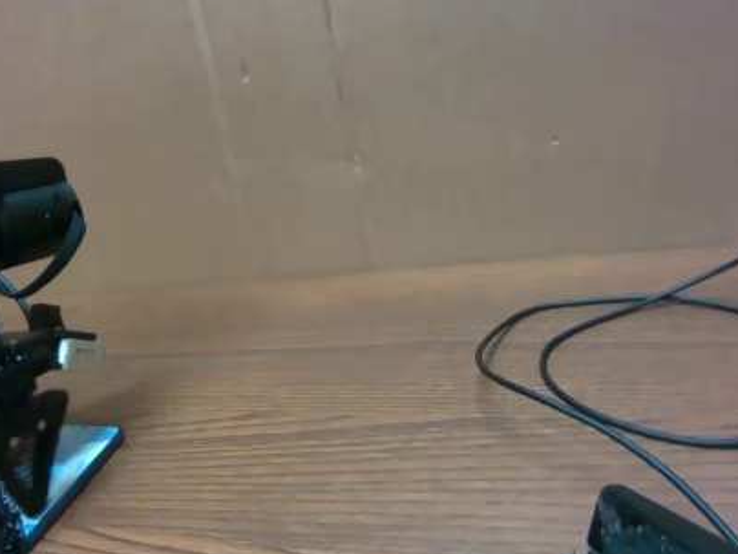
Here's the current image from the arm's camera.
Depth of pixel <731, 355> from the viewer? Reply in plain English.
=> The picture puts pixel <731, 355> at a depth of 43cm.
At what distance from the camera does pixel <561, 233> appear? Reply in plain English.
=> From where the picture was taken, pixel <561, 233> is about 60cm away.
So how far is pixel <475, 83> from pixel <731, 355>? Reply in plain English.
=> The estimated distance from pixel <731, 355> to pixel <475, 83> is 31cm.
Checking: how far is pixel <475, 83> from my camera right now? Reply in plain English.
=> Pixel <475, 83> appears at a camera distance of 57cm.
